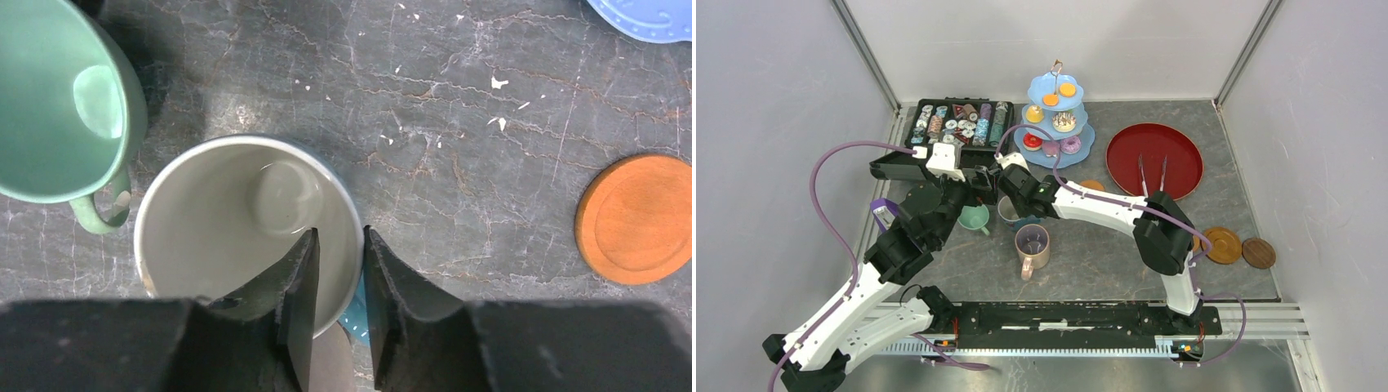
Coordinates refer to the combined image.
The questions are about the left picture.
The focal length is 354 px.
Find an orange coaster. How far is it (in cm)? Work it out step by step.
Position in the image: (640, 221)
Endpoints: (633, 156), (633, 285)
Span in the image = 285 - 156 = 129 px
True span ≈ 9.0 cm
Distance from the camera = focal length · true span / span in the image = 354 · 9.0 / 129 = 24.7 cm
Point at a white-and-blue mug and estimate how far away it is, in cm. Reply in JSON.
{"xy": [212, 236], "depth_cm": 17.3}
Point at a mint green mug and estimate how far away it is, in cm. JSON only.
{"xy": [50, 106], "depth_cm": 19.5}
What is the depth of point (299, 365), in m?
0.093
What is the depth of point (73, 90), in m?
0.202
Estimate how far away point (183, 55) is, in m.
0.208
